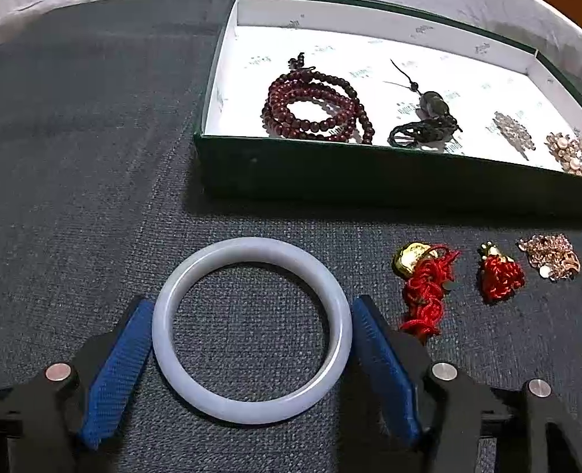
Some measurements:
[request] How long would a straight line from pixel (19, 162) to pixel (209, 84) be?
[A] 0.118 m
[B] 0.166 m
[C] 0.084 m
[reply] A
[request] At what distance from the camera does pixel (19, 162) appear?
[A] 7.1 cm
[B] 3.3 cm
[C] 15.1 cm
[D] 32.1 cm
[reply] C
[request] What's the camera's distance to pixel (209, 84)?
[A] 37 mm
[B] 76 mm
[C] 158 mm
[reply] C
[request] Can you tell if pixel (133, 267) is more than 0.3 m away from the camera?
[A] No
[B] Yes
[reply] A
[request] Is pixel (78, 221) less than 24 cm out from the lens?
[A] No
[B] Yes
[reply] B
